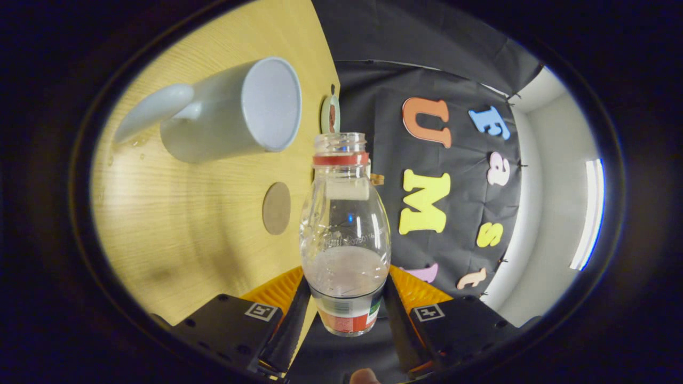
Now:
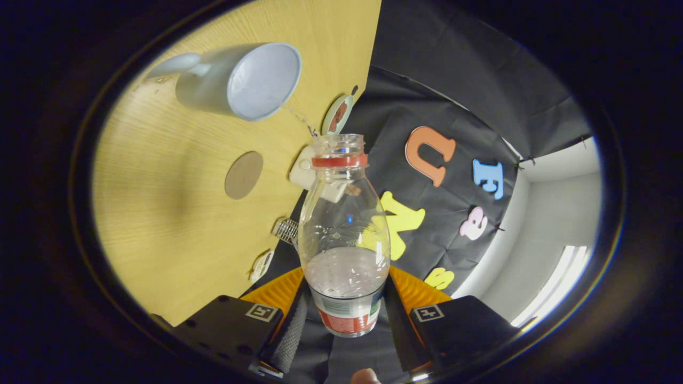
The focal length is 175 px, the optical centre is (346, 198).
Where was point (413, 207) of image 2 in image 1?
[436, 175]
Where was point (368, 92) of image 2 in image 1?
[345, 85]
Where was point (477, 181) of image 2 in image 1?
[481, 129]
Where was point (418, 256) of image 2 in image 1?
[460, 219]
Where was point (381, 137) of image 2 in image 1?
[377, 122]
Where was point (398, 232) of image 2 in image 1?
[433, 204]
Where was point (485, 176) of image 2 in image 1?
[486, 122]
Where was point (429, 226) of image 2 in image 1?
[459, 187]
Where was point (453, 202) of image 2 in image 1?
[470, 156]
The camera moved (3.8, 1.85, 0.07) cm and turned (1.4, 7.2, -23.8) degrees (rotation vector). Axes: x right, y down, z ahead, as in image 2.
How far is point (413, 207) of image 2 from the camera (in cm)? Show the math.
Same point in image 1: (436, 175)
Lens distortion: too large to triangulate
Estimated depth ~ 88.4 cm
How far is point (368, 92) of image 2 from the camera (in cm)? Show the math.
Same point in image 1: (345, 85)
Lens distortion: too large to triangulate
Estimated depth ~ 80.5 cm
